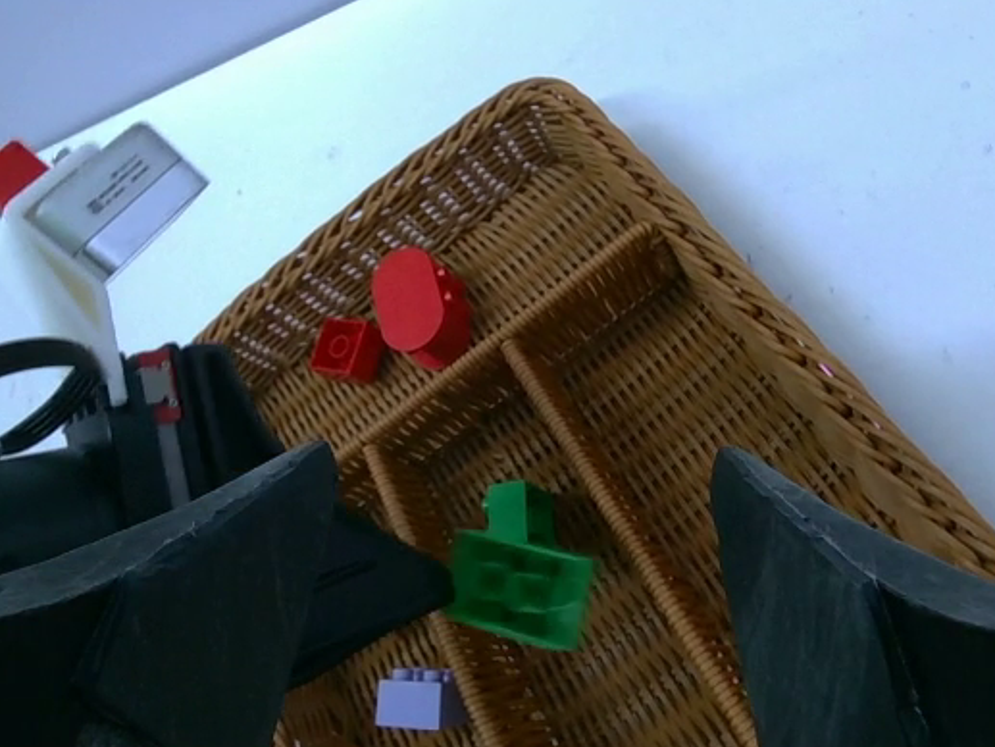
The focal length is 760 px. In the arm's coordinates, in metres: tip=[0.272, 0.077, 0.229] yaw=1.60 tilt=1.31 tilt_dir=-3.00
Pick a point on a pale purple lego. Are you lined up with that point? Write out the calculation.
Pale purple lego: pixel (422, 701)
Where the gripper would land if lowered vertically: (739, 594)
Offset right in the picture ≈ -0.132 m
Offset up in the picture ≈ -0.043 m
Picture right, in the arm's axes = (cos(yaw), sin(yaw)) = (cos(1.60), sin(1.60)) = (-0.029, 1.000)
Picture up, in the arm's axes = (-sin(yaw), cos(yaw)) = (-1.000, -0.029)
Move = offset right × picture right + offset up × picture up = -0.132 × (-0.029, 1.000) + (-0.043) × (-1.000, -0.029) = (0.047, -0.131) m
Target = tip + move = (0.272, 0.077) + (0.047, -0.131) = (0.319, -0.054) m
Length of the move = √(0.047² + (-0.131)²) = 0.139 m
Lined up (within 0.02 m)? 0.139 ≥ 0.02, so no
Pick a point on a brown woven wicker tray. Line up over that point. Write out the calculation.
Brown woven wicker tray: pixel (632, 355)
Where the gripper would land if lowered vertically: (739, 594)
Offset right in the picture ≈ -0.042 m
Offset up in the picture ≈ 0.118 m
Picture right, in the arm's axes = (cos(yaw), sin(yaw)) = (cos(1.60), sin(1.60)) = (-0.029, 1.000)
Picture up, in the arm's axes = (-sin(yaw), cos(yaw)) = (-1.000, -0.029)
Move = offset right × picture right + offset up × picture up = -0.042 × (-0.029, 1.000) + 0.118 × (-1.000, -0.029) = (-0.117, -0.045) m
Target = tip + move = (0.272, 0.077) + (-0.117, -0.045) = (0.155, 0.032) m
Length of the move = √((-0.117)² + (-0.045)²) = 0.125 m
Lined up before moving (within 0.02 m)? 0.125 ≥ 0.02, so no
